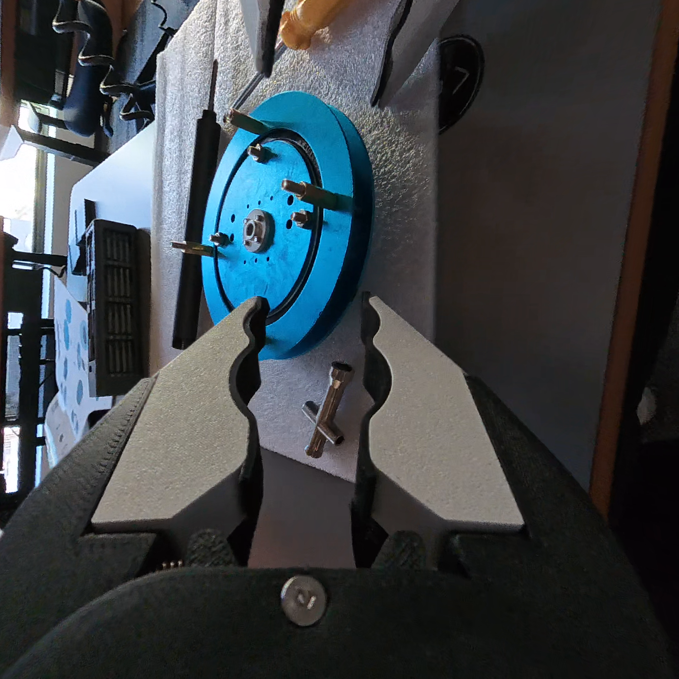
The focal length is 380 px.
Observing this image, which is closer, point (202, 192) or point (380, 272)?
point (380, 272)

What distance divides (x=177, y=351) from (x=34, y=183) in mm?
3588

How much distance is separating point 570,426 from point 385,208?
10.3 cm

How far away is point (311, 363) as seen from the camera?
189 mm

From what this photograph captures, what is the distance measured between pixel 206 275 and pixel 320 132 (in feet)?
0.353

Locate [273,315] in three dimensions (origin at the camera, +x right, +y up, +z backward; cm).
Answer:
(-3.0, 1.1, -16.9)

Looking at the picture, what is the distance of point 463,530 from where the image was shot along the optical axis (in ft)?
0.211

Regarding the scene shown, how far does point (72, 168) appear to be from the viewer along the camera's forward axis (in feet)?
9.098

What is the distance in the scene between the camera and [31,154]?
2.766 meters

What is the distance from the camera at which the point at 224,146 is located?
0.822 feet

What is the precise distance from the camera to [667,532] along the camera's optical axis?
196 millimetres

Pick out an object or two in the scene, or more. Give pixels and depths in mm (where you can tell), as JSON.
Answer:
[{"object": "black rod", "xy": [194, 223]}, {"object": "grey foam sheet", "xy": [398, 184], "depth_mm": 154}, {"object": "blue disc", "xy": [295, 223], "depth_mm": 154}, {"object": "small metal cross wrench", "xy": [326, 413], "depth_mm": 170}]

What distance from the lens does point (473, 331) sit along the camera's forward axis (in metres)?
0.135

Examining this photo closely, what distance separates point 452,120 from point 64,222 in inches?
138.58

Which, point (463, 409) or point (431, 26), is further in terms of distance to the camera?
point (431, 26)

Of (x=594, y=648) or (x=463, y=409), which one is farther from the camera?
(x=463, y=409)

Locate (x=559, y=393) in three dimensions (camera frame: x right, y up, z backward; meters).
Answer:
(0.064, -0.016, -0.118)

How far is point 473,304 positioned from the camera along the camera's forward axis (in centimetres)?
13.5
